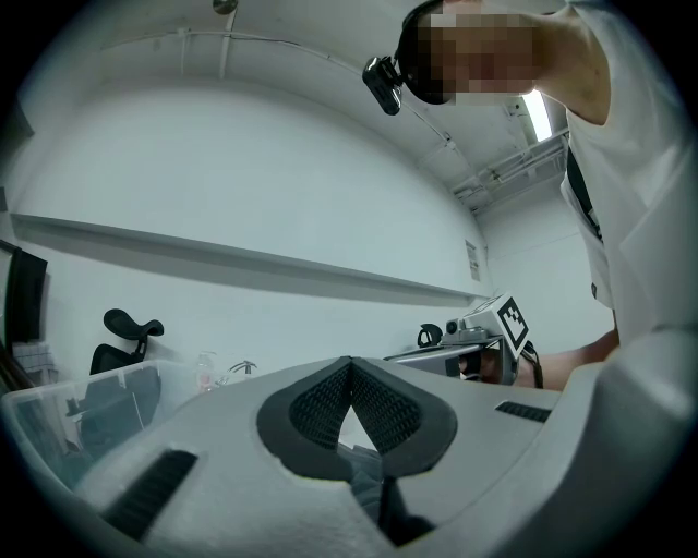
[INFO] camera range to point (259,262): 84.8 centimeters.
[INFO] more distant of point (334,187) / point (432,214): Point (432,214).
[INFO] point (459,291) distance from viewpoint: 148.6 centimeters.
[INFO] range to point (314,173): 94.8 centimeters.
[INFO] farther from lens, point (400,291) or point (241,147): Point (400,291).
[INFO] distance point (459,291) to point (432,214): 84.0 centimeters.
